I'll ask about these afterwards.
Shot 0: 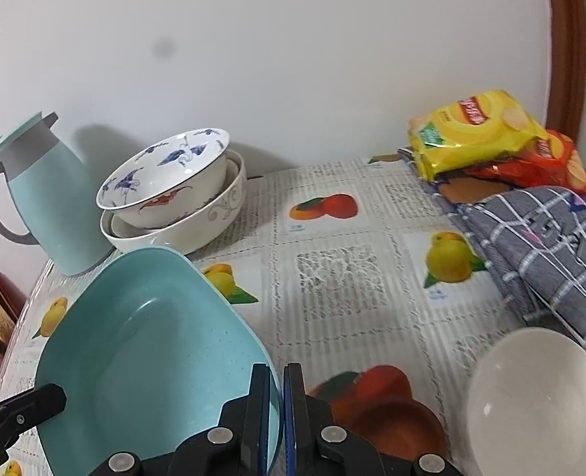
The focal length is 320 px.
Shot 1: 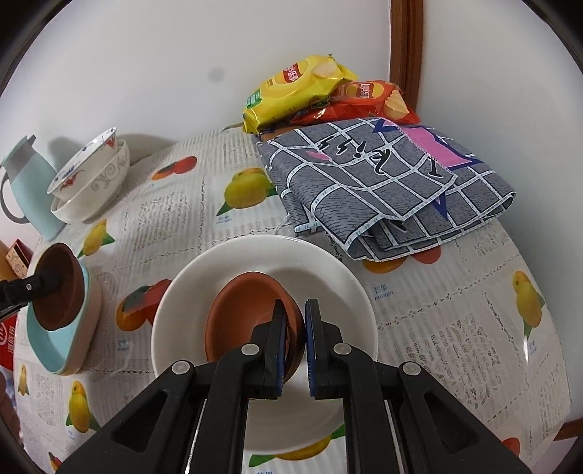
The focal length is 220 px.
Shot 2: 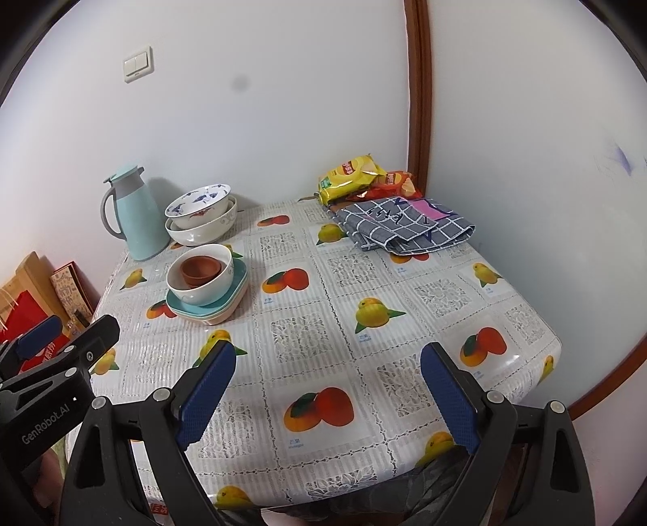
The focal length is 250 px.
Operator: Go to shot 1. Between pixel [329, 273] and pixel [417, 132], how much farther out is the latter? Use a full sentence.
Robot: Depth-wise, pixel [417, 132] exceeds pixel [329, 273] by 4.3 inches.
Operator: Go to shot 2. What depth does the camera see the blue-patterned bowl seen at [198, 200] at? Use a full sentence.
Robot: The distance from the camera to the blue-patterned bowl seen at [198, 200] is 23.6 inches.
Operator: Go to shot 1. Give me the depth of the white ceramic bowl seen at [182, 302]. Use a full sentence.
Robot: The camera depth at the white ceramic bowl seen at [182, 302] is 4.8 inches.
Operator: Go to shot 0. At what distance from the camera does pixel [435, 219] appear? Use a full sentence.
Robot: The distance from the camera to pixel [435, 219] comes out to 13.5 inches.
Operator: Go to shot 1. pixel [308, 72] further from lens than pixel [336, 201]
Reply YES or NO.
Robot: YES
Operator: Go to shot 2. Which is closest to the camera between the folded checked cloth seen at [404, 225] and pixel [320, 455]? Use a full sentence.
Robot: Of pixel [320, 455] and the folded checked cloth seen at [404, 225], the one nearer the lens is pixel [320, 455].
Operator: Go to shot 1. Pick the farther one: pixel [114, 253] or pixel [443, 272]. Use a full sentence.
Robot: Of the two, pixel [114, 253] and pixel [443, 272], the farther is pixel [114, 253].
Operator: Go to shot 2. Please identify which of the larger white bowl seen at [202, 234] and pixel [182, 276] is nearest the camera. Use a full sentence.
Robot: Checking the larger white bowl seen at [202, 234] against pixel [182, 276], the one with less depth is pixel [182, 276].
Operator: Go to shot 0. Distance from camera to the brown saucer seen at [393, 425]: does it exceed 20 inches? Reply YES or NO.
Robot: NO
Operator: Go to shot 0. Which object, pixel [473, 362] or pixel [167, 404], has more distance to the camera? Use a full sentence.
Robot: Comparing how far pixel [473, 362] and pixel [167, 404] are from the camera, the farther is pixel [473, 362].
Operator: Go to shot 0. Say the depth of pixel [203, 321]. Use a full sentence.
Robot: By my estimate, pixel [203, 321] is 5.9 inches from the camera.
